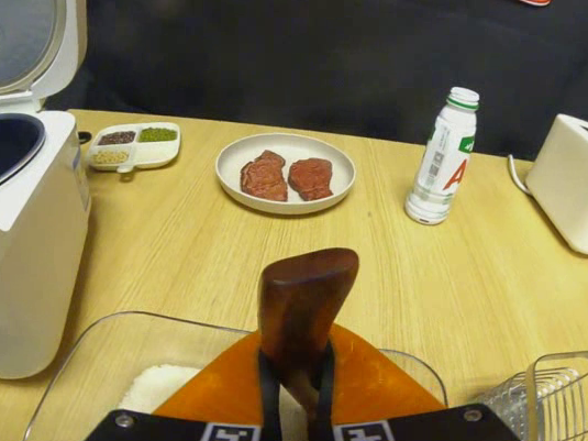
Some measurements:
[request] Distance from camera: which is greater, the wooden spoon at pixel (304, 305) or the plate at pixel (286, 173)?
[reply] the plate
[request] Estimate how far from the lens the white bottle at pixel (445, 142) is. I need it in centimetres.
[reply] roughly 38 centimeters
[request] what depth is the spot at (385, 7) at
I need it in centimetres.
[reply] roughly 54 centimeters
[request] If I drew a straight line from the wooden spoon at pixel (304, 305) to the white bottle at pixel (445, 142), how long would it be, in centimetres?
[reply] roughly 36 centimeters
[request] The spot at (579, 278): how much farther than the spot at (43, 210), in centimetres?
[reply] roughly 13 centimeters
